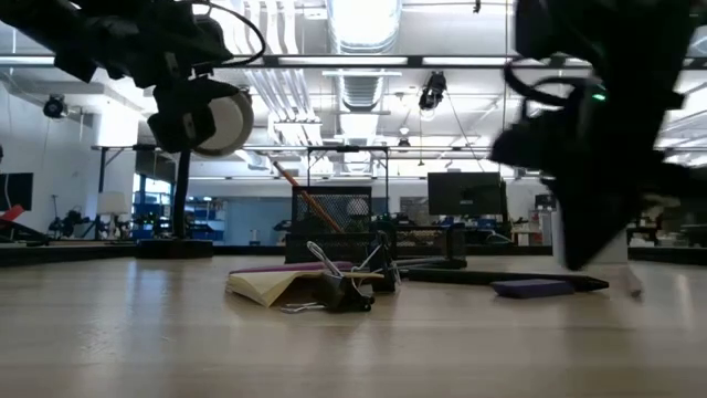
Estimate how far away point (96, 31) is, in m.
0.33
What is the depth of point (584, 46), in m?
0.24
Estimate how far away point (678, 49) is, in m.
0.24
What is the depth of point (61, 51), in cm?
37.2
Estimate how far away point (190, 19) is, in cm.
32.6
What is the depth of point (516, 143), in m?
0.25
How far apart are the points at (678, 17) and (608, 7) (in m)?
0.07
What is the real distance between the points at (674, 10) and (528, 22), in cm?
9.7
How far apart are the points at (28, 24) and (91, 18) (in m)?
0.07
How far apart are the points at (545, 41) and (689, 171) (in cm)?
16.5
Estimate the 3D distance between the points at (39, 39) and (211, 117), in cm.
19.1
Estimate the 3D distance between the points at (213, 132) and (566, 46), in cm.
35.1
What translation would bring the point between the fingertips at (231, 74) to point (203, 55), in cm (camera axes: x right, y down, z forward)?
-1.9, -1.2, -1.2
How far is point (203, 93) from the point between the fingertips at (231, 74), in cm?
3.3
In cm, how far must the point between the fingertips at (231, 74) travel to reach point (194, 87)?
4.2
